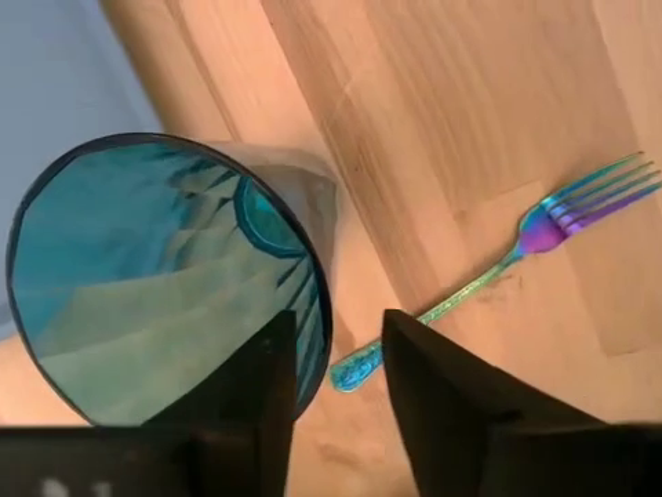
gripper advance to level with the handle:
14 cm.
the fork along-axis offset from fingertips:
13 cm.
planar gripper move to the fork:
Right: 15 cm, up: 1 cm.
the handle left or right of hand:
Right.
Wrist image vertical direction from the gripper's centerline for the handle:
Down.
